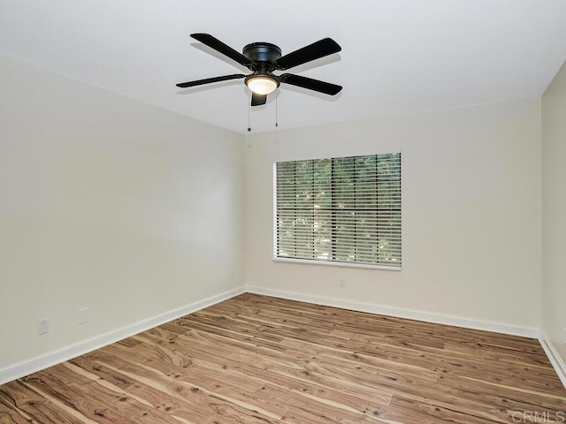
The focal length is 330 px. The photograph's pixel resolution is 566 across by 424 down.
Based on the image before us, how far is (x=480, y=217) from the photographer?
11.8 ft

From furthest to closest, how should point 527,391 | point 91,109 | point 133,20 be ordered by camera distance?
point 91,109 > point 527,391 > point 133,20

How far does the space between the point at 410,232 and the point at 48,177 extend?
12.2ft

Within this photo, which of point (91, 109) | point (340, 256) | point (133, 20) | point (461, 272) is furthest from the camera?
point (340, 256)

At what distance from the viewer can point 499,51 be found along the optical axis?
2379 mm

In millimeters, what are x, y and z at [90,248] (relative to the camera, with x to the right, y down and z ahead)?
(-1785, 341, 3098)

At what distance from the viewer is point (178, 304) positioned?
4.05 m

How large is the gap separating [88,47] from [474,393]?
12.1ft

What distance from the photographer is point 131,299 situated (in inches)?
137

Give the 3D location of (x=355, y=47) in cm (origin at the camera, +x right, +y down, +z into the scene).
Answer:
(51, -115, 233)

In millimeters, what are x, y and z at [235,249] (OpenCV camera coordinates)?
(-706, 561, 4984)

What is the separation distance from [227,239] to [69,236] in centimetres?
219

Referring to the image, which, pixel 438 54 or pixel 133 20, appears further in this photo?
pixel 438 54

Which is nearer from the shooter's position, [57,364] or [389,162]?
[57,364]

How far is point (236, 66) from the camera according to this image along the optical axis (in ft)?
8.23

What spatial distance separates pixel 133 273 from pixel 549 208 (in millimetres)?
4088

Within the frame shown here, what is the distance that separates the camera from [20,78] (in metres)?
2.62

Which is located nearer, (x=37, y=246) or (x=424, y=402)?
(x=424, y=402)

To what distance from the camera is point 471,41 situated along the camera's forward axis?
2.23m

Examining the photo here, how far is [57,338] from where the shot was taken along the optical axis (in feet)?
9.39

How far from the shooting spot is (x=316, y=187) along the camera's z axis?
4.67 m

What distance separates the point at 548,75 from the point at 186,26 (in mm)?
2923

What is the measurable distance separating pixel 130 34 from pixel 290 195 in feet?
10.1
